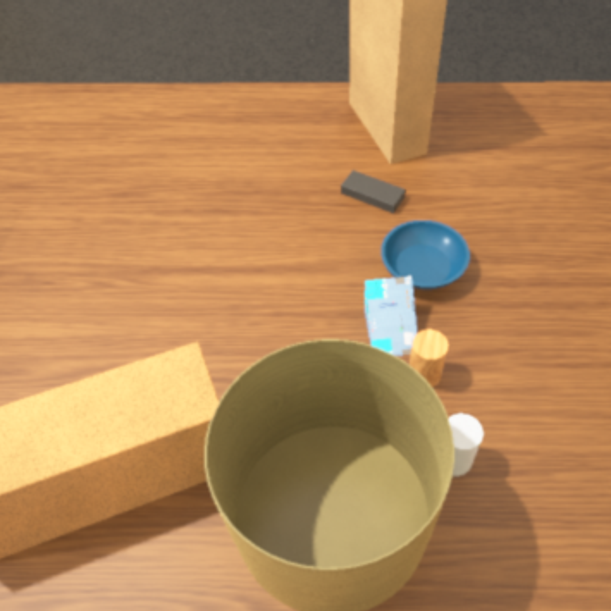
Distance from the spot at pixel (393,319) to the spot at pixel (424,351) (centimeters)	7.1 cm
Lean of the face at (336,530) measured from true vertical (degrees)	90 degrees
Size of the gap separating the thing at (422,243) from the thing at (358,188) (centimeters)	4.2 cm
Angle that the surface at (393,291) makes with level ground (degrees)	37 degrees
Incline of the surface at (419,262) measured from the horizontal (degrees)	0 degrees
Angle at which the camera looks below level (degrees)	53 degrees
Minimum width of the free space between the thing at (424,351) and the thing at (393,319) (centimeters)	0.9 cm
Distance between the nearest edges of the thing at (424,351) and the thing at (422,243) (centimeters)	7.2 cm
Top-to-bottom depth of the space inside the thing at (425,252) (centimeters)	2.1 cm
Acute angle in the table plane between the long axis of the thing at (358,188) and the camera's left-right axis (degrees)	31 degrees
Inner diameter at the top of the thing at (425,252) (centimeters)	8.7 cm
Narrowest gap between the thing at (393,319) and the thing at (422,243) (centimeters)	0.6 cm
